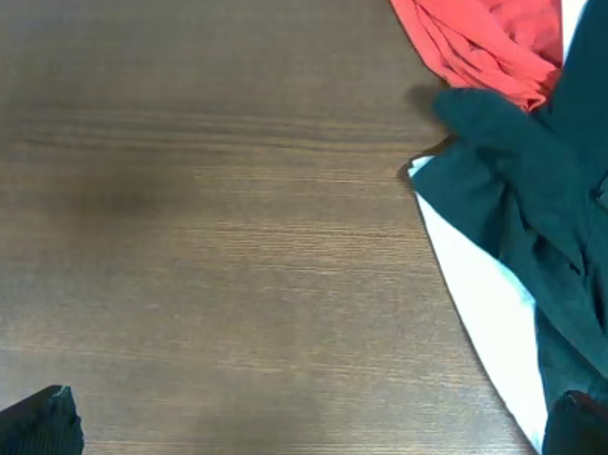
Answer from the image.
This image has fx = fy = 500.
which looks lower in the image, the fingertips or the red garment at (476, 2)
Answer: the fingertips
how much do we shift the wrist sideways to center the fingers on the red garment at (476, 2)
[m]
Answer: right by 0.137m
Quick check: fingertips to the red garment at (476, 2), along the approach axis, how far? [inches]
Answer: 15.6in
